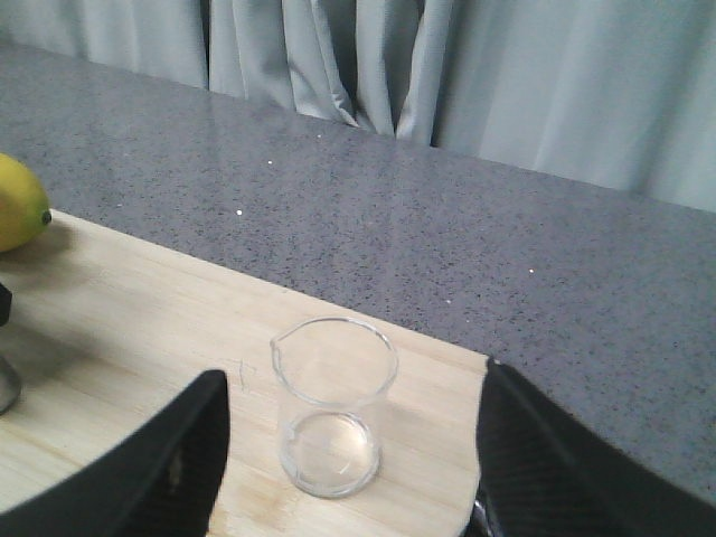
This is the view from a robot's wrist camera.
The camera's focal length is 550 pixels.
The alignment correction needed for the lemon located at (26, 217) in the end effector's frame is 19.6 cm to the left and 2.3 cm down.
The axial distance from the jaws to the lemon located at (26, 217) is 21.9 cm.
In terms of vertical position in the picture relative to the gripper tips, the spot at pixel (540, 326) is further up.
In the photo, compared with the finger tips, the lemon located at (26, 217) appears higher.
